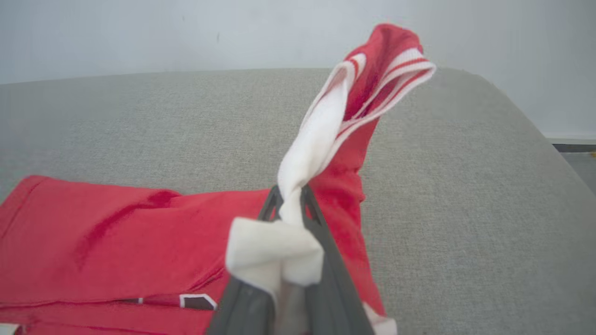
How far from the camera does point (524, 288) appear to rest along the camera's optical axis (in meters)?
0.158

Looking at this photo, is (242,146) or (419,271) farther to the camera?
(242,146)

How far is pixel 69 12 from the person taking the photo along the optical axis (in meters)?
0.425

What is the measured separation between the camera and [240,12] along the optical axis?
42.6cm

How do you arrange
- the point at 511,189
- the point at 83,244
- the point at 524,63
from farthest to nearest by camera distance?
the point at 524,63
the point at 511,189
the point at 83,244

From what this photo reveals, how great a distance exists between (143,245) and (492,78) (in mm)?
692

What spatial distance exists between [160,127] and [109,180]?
8.1 cm

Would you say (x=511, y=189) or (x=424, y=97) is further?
(x=424, y=97)

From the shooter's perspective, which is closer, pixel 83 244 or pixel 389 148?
pixel 83 244

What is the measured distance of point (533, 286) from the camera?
15.8cm

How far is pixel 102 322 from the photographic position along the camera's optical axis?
0.133 metres

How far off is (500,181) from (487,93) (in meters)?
0.186

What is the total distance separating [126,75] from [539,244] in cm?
55.9

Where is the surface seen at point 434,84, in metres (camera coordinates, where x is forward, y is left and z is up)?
(0.330, -0.198, 0.147)

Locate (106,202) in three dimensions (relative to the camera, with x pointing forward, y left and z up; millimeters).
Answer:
(184, 160, -15)

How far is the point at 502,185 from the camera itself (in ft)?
0.692

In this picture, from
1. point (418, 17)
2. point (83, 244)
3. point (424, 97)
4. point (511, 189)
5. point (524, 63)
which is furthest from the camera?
point (524, 63)

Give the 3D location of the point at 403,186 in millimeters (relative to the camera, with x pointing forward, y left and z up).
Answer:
(209, -96, -2)

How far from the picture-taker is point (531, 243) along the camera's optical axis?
177 millimetres

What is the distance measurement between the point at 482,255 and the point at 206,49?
1.867ft

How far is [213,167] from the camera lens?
0.732 feet

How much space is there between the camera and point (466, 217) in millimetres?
191

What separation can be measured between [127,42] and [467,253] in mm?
681
